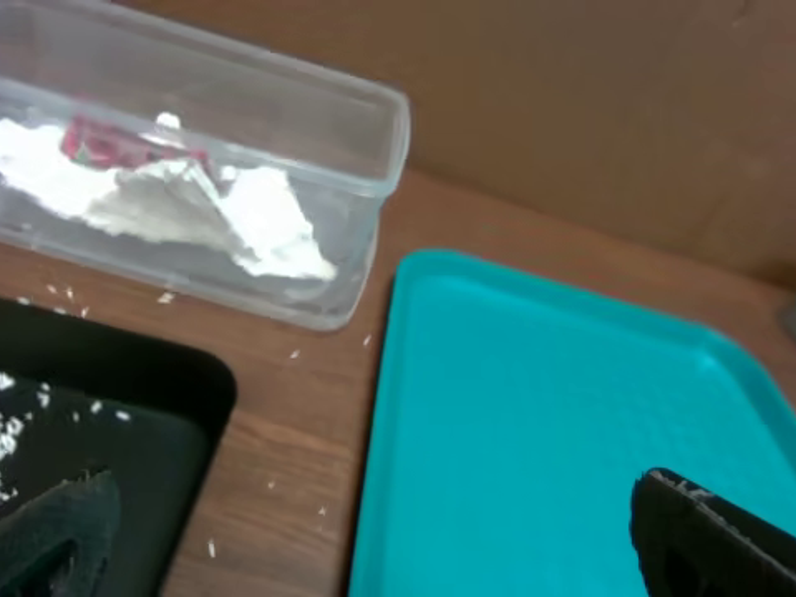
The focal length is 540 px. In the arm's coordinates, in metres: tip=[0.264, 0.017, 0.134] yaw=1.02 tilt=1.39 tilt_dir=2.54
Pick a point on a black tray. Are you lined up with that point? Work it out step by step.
Black tray: pixel (156, 380)
Where the gripper would land, going straight down: below the image
Gap right in the image ≈ -0.073 m
Gap up in the image ≈ 0.125 m
Image right, in the arm's axes = (cos(yaw), sin(yaw)) = (cos(1.02), sin(1.02)) = (0.523, 0.852)
Image up, in the arm's axes = (-sin(yaw), cos(yaw)) = (-0.852, 0.523)
Move = gap right · image right + gap up · image up = -0.073 · (0.523, 0.852) + 0.125 · (-0.852, 0.523) = (-0.145, 0.003) m
Target = tip + move = (0.264, 0.017) + (-0.145, 0.003) = (0.119, 0.020) m
Distance to move = √((-0.145)² + 0.003²) = 0.145 m
Lined up (within 0.02 m)? 0.145 ≥ 0.02, so no
